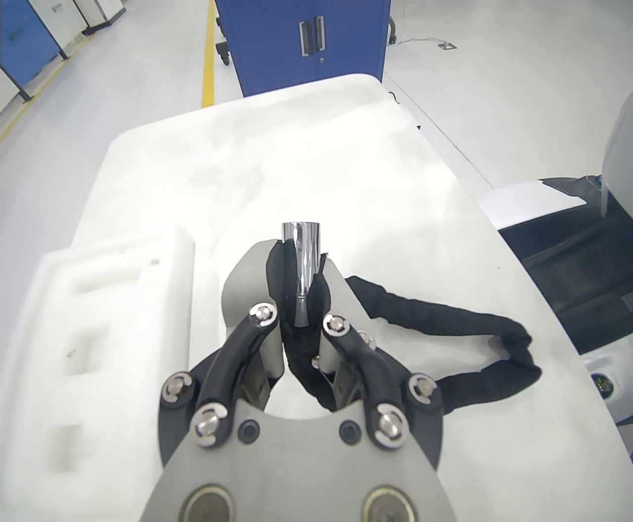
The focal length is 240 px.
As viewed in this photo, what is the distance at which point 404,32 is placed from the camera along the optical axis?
1.98 metres

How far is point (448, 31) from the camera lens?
190.1 centimetres

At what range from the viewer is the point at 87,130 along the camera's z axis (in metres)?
1.80

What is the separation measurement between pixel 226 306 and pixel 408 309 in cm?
19.6

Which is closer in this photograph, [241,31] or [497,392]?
[497,392]

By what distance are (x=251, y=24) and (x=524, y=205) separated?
3.381ft

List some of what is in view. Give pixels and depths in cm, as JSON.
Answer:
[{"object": "lock", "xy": [301, 267], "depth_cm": 11.2}]

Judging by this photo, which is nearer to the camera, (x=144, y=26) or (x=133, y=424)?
(x=133, y=424)

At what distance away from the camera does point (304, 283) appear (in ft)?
0.37

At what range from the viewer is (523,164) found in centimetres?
109.3

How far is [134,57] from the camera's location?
8.289ft

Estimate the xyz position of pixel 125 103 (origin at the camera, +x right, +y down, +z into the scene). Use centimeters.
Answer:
(-152.7, -139.0, 192.4)

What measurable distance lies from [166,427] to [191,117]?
1.973 feet

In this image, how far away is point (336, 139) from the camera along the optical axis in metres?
0.41

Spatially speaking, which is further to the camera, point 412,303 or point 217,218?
point 217,218

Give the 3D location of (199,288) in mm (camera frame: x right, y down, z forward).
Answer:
(-131, 30, 297)

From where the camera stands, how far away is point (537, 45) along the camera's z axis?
5.437 ft

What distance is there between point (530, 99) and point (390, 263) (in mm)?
1949
